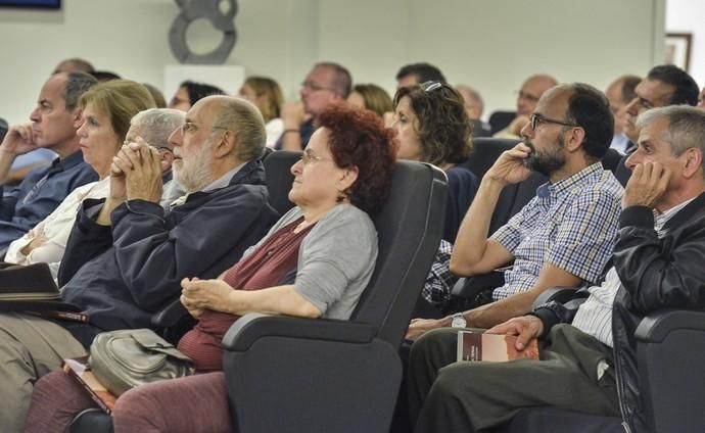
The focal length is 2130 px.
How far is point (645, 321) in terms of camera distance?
15.7 ft

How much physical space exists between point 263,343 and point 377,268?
423 mm

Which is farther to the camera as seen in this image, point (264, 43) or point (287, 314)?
point (264, 43)

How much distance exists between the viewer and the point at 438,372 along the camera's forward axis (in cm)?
542

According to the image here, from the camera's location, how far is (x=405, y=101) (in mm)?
7151

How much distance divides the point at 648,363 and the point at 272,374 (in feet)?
2.76

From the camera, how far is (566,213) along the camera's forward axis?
20.0ft

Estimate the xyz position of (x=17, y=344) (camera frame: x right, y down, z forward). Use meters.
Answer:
(-0.85, 0.33, 5.44)

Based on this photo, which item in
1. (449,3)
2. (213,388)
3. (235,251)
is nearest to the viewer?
(213,388)

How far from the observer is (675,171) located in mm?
5323

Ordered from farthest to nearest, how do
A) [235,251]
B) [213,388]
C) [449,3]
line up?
[449,3] → [235,251] → [213,388]

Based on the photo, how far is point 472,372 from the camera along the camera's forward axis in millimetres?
5240

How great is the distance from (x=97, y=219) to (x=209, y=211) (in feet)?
1.92

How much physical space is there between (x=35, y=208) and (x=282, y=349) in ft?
11.0

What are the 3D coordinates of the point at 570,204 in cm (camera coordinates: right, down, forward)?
(63, -3, 612)

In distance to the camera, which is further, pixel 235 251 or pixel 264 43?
pixel 264 43

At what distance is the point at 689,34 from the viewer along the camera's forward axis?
57.3 ft

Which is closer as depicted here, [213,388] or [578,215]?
[213,388]

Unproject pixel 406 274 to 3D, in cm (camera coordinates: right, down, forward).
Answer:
(13, 13, 496)

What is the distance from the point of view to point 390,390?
498cm

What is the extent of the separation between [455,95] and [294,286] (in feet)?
7.90

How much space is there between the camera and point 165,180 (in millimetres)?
6817

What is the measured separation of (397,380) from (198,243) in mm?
864
